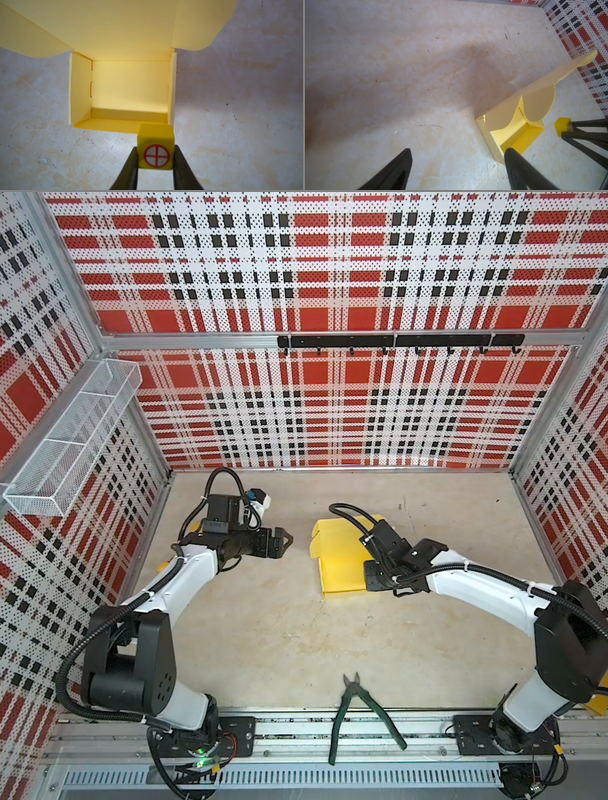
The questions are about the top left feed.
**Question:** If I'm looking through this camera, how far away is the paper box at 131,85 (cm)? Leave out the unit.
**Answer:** 18.9

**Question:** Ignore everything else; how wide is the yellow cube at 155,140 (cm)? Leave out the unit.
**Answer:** 2.9

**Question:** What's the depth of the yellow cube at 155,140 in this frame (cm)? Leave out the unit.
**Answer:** 8.2

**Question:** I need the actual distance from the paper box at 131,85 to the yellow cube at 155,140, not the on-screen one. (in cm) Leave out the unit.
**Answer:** 12.3

